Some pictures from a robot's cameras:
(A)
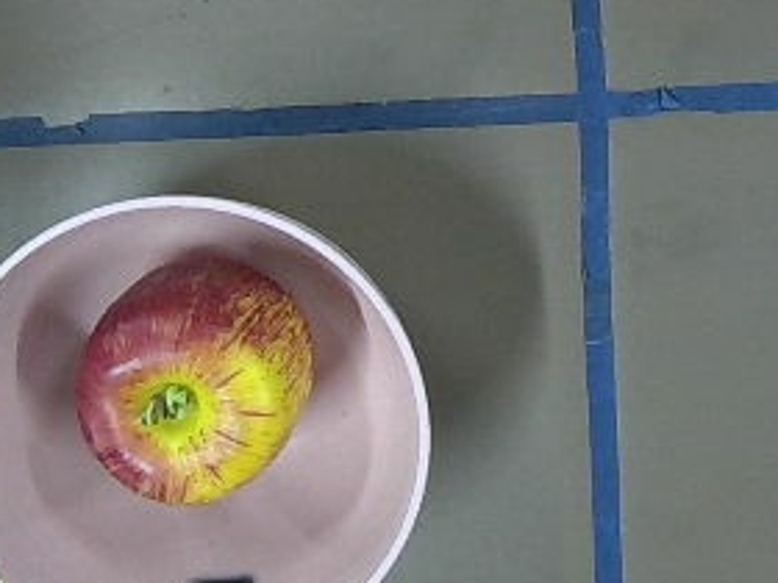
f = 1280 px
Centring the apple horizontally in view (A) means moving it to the right.
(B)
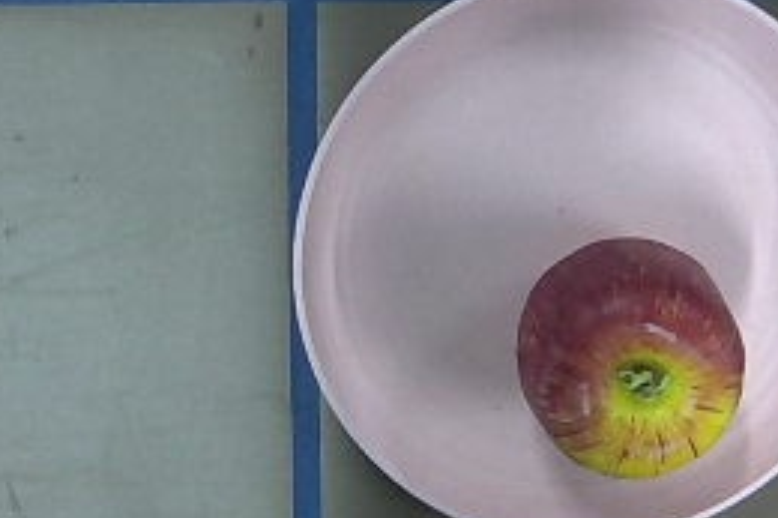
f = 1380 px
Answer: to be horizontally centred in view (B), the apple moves left.
